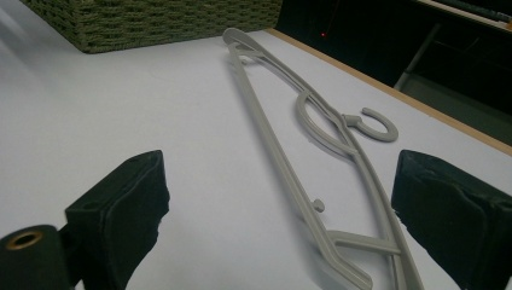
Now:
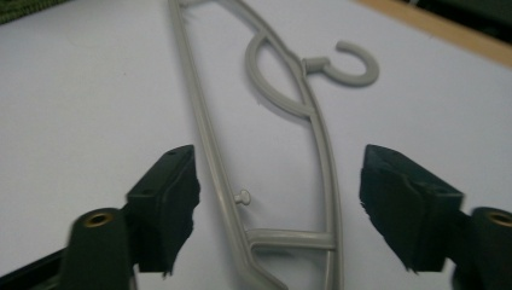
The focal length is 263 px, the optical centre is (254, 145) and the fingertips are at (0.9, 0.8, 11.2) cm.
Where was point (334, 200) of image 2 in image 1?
[390, 218]
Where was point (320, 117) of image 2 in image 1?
[364, 156]
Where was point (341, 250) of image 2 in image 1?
[409, 254]
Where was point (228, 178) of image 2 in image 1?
[304, 190]
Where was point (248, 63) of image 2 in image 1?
[299, 112]
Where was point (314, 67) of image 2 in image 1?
[350, 121]
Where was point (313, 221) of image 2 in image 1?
[372, 232]
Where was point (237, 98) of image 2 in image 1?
[294, 135]
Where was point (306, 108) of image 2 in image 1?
[350, 149]
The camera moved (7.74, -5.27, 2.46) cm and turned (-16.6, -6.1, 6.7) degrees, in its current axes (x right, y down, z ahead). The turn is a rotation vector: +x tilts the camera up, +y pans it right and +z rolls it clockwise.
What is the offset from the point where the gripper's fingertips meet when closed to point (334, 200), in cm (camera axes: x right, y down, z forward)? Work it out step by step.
Match in image 1: (390, 218)
Lens distortion: small
Without the rotation = (390, 218) rotated by (16.6, 6.1, -6.7) degrees = (427, 124)
Disparity in x = 427 − 334 = 93 px
Pixels from centre = 427 − 254 = 173 px
Depth = (focal length × move right − pixels from centre × move ahead) ÷ disparity = (263 × 7.74 − 173 × 2.46) ÷ 93 = (2035.62 − 425.58) ÷ 93 = 1610.04 ÷ 93 = 17.3 cm
Right of the camera = (x − centre x) × depth ÷ focal length = (334 − 254) × 17.3 ÷ 263 = 5.3 cm
Down from the camera = (y − centre y) × depth ÷ focal length = (200 − 145) × 17.3 ÷ 263 = 3.6 cm
Offset = (right, down, depth) − fingertips = (5.3, 3.6, 17.3) − (0.9, 0.8, 11.2) = (4.4, 2.8, 6.1) cm
Between the fingers? no
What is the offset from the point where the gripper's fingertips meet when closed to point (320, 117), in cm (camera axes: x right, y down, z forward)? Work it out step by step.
Match in image 1: (364, 156)
Lens distortion: small
Without the rotation = (364, 156) rotated by (16.6, 6.1, -6.7) degrees = (400, 61)
Disparity in x = 400 − 320 = 80 px
Pixels from centre = 400 − 254 = 146 px
Depth = (focal length × move right − pixels from centre × move ahead) ÷ disparity = (263 × 7.74 − 146 × 2.46) ÷ 80 = (2035.62 − 359.16) ÷ 80 = 1676.46 ÷ 80 = 21.0 cm
Right of the camera = (x − centre x) × depth ÷ focal length = (320 − 254) × 21.0 ÷ 263 = 5.3 cm
Down from the camera = (y − centre y) × depth ÷ focal length = (117 − 145) × 21.0 ÷ 263 = -2.2 cm
Offset = (right, down, depth) − fingertips = (5.3, -2.2, 21.0) − (0.9, 0.8, 11.2) = (4.4, -3.0, 9.8) cm
Between the fingers? no
